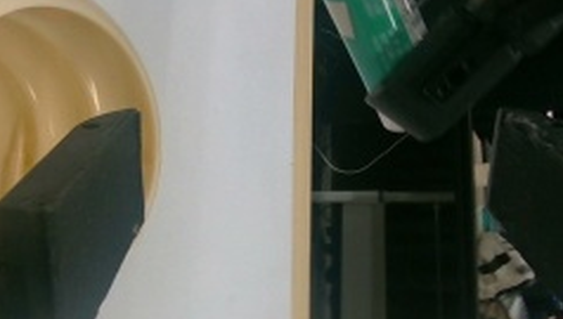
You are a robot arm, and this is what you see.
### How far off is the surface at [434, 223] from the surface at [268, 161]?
1372 mm

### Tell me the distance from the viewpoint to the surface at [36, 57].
182 mm

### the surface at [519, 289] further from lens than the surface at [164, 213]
Yes

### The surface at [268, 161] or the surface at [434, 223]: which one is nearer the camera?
The surface at [268, 161]

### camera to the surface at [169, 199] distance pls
345 mm

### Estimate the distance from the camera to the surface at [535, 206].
85 mm

